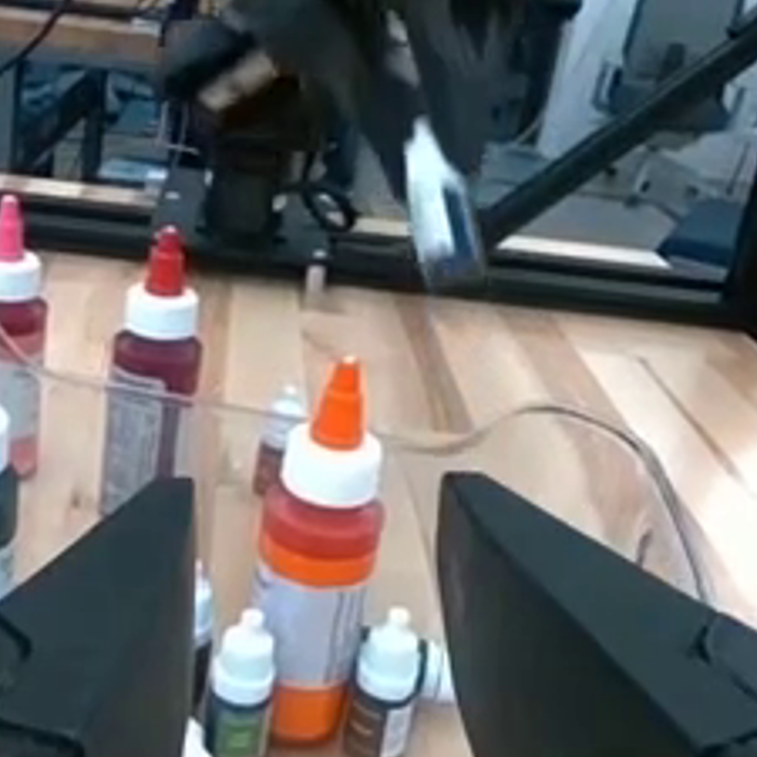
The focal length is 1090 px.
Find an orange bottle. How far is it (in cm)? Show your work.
Pixel: (321, 533)
Opposite edges: (290, 743), (345, 360)
Apparent span = √((345 - 290)² + (743 - 360)²) = 387 px
True span ≈ 12.1 cm
Depth = focal length × true span / apparent span = 1090 × 12.1 / 387 = 34.1 cm
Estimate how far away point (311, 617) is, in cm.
32.0
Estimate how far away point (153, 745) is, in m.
0.079
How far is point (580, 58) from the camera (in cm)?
449.2
